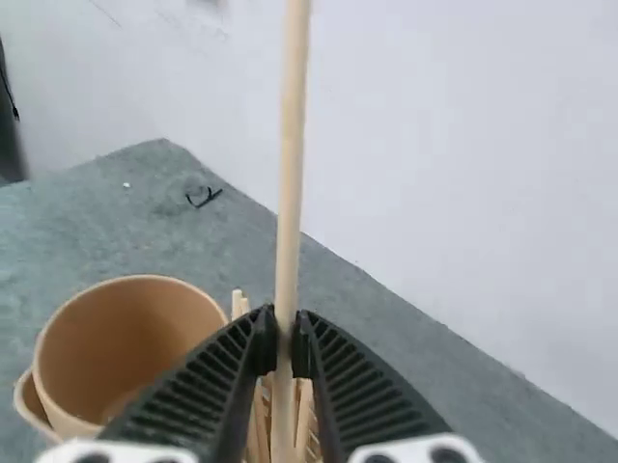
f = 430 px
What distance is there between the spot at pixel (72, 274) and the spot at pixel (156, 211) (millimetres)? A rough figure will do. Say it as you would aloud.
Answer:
one hundred eighteen millimetres
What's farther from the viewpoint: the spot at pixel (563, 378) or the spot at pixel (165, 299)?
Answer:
the spot at pixel (563, 378)
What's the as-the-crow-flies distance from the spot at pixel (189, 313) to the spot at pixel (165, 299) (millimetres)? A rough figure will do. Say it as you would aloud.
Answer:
fifteen millimetres
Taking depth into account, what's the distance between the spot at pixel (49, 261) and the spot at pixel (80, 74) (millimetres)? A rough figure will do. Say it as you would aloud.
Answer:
four hundred ninety-three millimetres
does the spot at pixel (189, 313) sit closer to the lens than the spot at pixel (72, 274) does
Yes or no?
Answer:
yes
